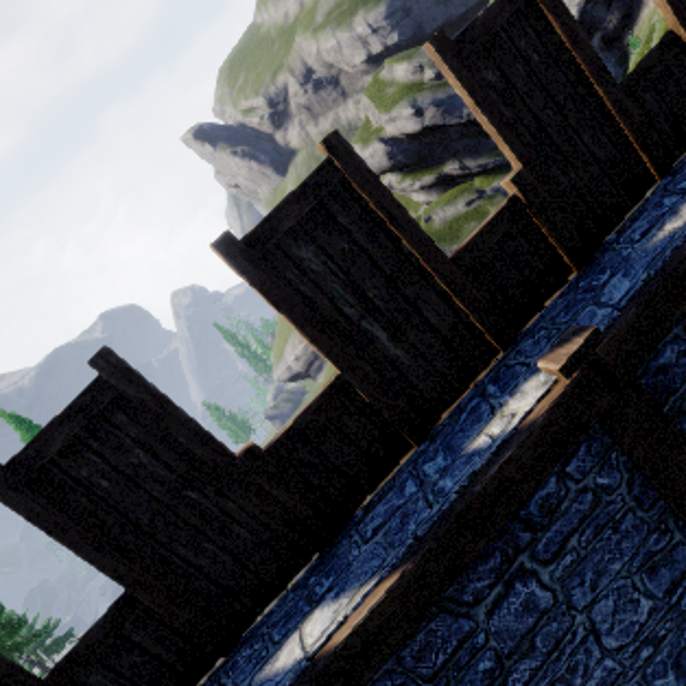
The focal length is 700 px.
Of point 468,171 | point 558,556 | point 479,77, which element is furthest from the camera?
point 468,171

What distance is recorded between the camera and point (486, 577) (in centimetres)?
445

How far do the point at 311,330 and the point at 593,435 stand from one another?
209cm

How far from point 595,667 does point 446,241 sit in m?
48.1

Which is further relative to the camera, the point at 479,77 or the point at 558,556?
the point at 479,77

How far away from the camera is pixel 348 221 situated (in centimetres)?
509

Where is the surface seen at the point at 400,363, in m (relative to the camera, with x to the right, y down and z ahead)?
(0.47, 0.16, 5.25)

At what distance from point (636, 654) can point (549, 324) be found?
2.57 meters

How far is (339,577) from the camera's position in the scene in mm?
4667

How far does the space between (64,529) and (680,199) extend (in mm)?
4897

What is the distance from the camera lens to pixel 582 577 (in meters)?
4.63

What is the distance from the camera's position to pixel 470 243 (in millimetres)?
5268

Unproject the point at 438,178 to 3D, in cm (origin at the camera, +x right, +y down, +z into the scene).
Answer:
(767, -1260, 5418)

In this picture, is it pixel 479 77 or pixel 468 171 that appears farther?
pixel 468 171

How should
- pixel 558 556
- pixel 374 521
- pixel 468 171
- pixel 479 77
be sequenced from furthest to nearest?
pixel 468 171 > pixel 479 77 > pixel 374 521 > pixel 558 556

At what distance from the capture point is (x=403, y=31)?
70.2 metres

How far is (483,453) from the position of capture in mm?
4444

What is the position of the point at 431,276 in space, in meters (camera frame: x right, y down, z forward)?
(0.70, -0.49, 5.26)

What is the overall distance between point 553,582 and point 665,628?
113 cm

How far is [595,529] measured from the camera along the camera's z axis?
4.62 meters

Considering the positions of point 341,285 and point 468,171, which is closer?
point 341,285

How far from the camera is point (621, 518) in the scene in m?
4.67

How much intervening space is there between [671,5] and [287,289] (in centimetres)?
390
